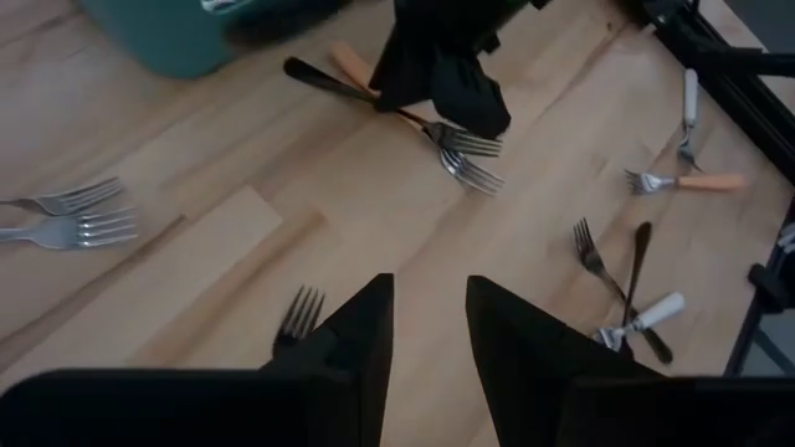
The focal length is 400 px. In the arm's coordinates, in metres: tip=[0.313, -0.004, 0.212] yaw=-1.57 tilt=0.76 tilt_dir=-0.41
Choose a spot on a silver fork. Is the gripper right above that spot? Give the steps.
Silver fork: pixel (83, 230)
Going straight down, the gripper lands at: (312, 342)
Offset right in the picture ≈ -0.162 m
Offset up in the picture ≈ 0.072 m
Picture right, in the arm's axes = (cos(yaw), sin(yaw)) = (cos(-1.57), sin(-1.57)) = (0.001, -1.000)
Picture up, in the arm's axes = (-sin(yaw), cos(yaw)) = (1.000, 0.001)
Move = offset right * picture right + offset up * picture up = -0.162 * (0.001, -1.000) + 0.072 * (1.000, 0.001) = (0.072, 0.162) m
New position = tip + move = (0.313, -0.004) + (0.072, 0.162) = (0.385, 0.158) m
Length of the move = sqrt(0.072^2 + 0.162^2) = 0.177 m
Lined up (within 0.02 m)? 0.177 >= 0.02, so no
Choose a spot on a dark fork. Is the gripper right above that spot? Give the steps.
Dark fork: pixel (591, 262)
Going straight down, the gripper lands at: (312, 342)
Offset right in the picture ≈ 0.273 m
Offset up in the picture ≈ 0.082 m
Picture right, in the arm's axes = (cos(yaw), sin(yaw)) = (cos(-1.57), sin(-1.57)) = (0.001, -1.000)
Picture up, in the arm's axes = (-sin(yaw), cos(yaw)) = (1.000, 0.001)
Move = offset right * picture right + offset up * picture up = 0.273 * (0.001, -1.000) + 0.082 * (1.000, 0.001) = (0.082, -0.273) m
New position = tip + move = (0.313, -0.004) + (0.082, -0.273) = (0.395, -0.277) m
Length of the move = sqrt(0.082^2 + (-0.273)^2) = 0.285 m
Lined up (within 0.02 m)? 0.285 >= 0.02, so no
